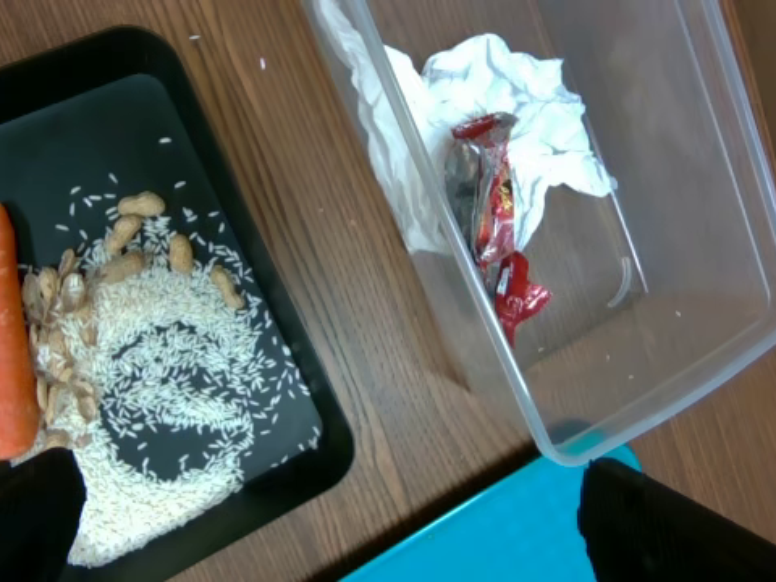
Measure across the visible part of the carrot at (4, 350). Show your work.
Physical size ≈ 13.2 cm
Opposite edges: (4, 210), (4, 459)
Apparent size = 459 - 210 = 249 px
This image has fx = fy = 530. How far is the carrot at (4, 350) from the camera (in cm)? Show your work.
Distance from the camera = focal length × physical size / apparent size = 530 × 13.2 / 249 = 28.1 cm
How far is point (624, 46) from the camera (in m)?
0.329
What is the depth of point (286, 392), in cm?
32.8
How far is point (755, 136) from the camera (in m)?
0.290
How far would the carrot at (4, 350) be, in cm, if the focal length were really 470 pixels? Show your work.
Distance from the camera = focal length × physical size / apparent size = 470 × 13.2 / 249 = 24.9 cm
